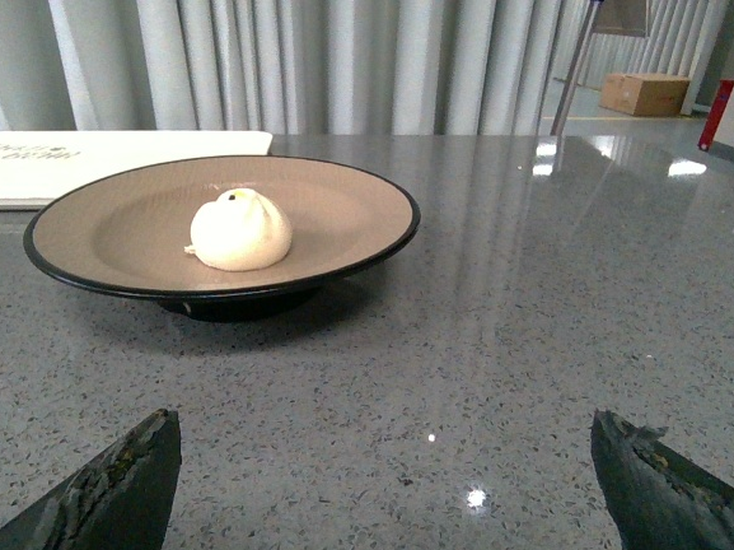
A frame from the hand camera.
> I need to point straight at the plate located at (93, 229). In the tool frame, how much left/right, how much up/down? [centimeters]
left by 15 centimeters, then down by 4 centimeters
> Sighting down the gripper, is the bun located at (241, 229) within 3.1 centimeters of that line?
no
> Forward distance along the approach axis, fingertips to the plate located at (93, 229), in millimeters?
about 208 millimeters
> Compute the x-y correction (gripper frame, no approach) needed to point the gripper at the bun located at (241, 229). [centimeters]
left by 6 centimeters, then down by 3 centimeters
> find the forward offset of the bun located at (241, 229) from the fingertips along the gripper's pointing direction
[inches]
about 7 inches
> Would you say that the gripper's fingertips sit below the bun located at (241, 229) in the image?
yes
